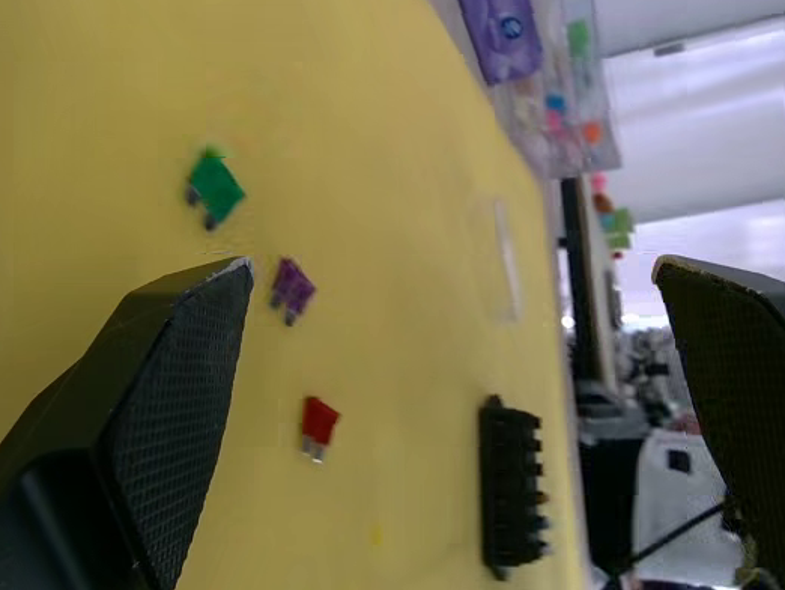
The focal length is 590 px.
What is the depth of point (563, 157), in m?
0.852
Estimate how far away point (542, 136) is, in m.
0.757
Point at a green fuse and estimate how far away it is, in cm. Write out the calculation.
Position in the image: (212, 184)
Endpoints: (194, 165), (228, 213)
Size in the image = √((228 - 194)² + (213 - 165)²) = 59 px
Real size ≈ 1.7 cm
Depth = focal length · real size / size in the image = 590 · 1.7 / 59 = 17.0 cm
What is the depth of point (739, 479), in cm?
7.3
